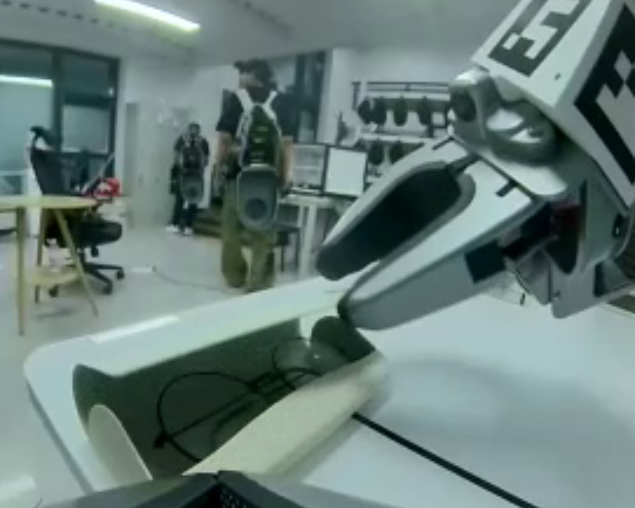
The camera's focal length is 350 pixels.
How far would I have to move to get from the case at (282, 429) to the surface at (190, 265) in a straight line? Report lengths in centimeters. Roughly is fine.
332 centimeters.
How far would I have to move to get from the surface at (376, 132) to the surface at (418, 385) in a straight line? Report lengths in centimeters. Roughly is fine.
369 centimeters.
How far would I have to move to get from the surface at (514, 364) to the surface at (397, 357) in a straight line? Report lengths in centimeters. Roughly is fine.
11 centimeters.
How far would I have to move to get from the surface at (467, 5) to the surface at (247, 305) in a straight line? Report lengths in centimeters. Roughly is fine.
418 centimeters.
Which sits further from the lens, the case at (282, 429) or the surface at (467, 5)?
The surface at (467, 5).
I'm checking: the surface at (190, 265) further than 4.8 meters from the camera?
No.
